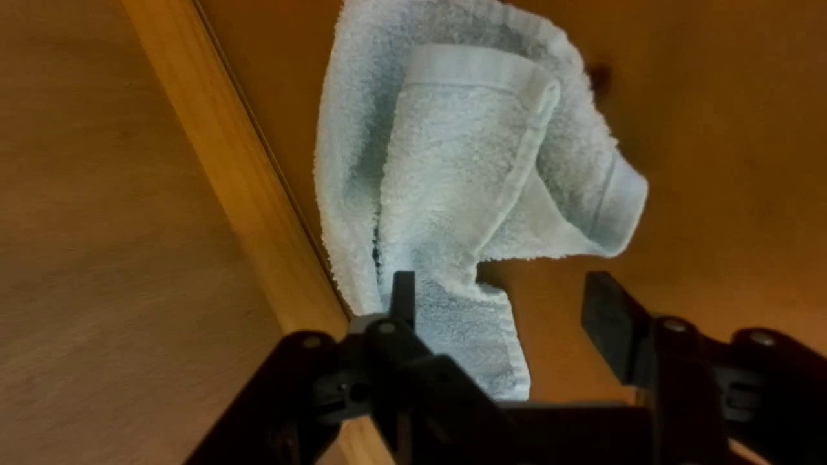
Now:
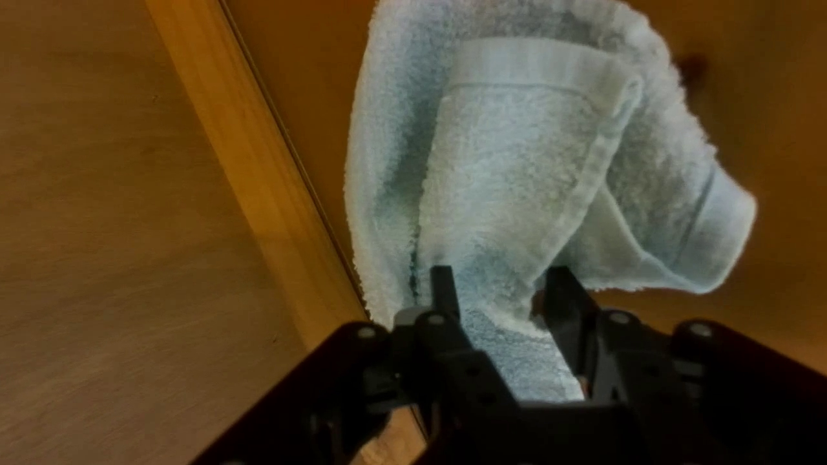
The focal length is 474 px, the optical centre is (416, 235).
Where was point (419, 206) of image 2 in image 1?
[380, 187]
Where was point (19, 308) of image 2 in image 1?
[7, 281]
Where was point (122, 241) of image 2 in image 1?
[103, 220]
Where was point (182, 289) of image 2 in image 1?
[161, 265]
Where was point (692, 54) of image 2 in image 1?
[600, 64]
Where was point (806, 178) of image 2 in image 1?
[681, 164]
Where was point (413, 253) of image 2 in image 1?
[376, 228]
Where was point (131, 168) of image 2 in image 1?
[109, 151]
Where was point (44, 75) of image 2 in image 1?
[20, 60]
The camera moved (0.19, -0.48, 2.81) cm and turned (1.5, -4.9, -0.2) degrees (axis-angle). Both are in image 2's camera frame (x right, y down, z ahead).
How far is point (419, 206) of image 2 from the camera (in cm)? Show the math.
In image 1: (380, 187)
Lens distortion: small
Without the rotation = (380, 187) rotated by (-1.5, 4.9, 0.2) degrees = (421, 200)
Parallax in y = 200 - 206 = -6 px, too small to triangulate
Depth by eye ≈ 17.2 cm
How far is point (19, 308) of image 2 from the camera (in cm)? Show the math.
In image 1: (7, 281)
Lens distortion: small
Without the rotation = (7, 281) rotated by (-1.5, 4.9, 0.2) degrees = (72, 289)
Parallax in x = 72 - 19 = 53 px
Pixels from centre = 72 - 416 = -344 px
Depth = (focal length × move right - pixels from centre × move ahead) / parallax = (474 × 0.19 - (-344) × 2.81) / 53 = (90.06 - (-966.64)) / 53 = 1056.7 / 53 = 19.9 cm
